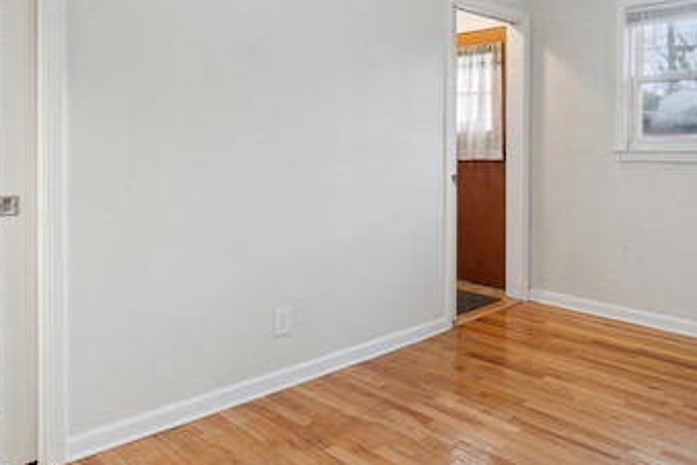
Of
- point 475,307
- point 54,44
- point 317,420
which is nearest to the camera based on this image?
point 54,44

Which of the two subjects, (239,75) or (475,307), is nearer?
(239,75)

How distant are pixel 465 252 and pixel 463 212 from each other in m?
0.34

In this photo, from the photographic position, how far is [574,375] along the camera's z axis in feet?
9.69

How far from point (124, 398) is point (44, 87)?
124 centimetres

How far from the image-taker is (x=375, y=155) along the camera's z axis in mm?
3321

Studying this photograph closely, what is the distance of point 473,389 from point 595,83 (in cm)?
221

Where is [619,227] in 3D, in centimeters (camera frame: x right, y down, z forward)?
(182, -2, 367)

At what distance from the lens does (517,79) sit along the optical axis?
4.09 meters

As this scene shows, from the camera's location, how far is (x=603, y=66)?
3.61 metres

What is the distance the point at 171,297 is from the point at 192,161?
0.58m

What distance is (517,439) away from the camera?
94.1 inches

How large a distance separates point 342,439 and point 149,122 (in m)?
1.51

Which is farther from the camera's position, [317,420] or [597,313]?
[597,313]

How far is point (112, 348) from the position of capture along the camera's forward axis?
8.55 ft

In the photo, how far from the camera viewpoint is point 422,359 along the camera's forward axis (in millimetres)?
3351

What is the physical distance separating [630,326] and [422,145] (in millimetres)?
1799

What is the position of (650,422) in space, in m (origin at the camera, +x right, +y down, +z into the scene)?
(1.30, 0.82, 2.41)

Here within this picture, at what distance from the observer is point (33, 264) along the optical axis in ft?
8.00

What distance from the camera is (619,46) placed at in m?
3.50

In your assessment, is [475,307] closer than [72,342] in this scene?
No

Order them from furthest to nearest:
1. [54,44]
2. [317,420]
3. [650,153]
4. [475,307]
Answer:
[475,307] → [650,153] → [317,420] → [54,44]

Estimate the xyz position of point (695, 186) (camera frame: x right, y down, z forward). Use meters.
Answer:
(2.12, -0.27, 3.23)
